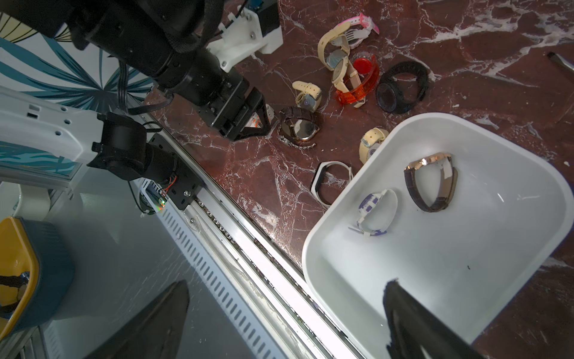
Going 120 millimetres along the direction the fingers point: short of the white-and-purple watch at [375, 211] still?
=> yes
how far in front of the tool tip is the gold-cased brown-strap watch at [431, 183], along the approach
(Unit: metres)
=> 0.173 metres
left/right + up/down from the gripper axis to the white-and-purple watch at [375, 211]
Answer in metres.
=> right by 0.129 metres; down by 0.078 metres
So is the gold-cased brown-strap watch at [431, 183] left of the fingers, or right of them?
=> right
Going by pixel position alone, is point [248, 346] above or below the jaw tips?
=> below
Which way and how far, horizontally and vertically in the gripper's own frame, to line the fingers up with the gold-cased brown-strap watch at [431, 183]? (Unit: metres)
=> right by 0.196 metres; down by 0.039 metres
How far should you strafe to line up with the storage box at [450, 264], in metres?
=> right by 0.201 metres
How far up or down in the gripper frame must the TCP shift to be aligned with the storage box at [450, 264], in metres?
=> down by 0.108 metres
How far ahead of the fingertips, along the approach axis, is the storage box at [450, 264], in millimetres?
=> 111 millimetres
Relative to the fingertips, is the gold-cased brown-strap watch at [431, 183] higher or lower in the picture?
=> higher
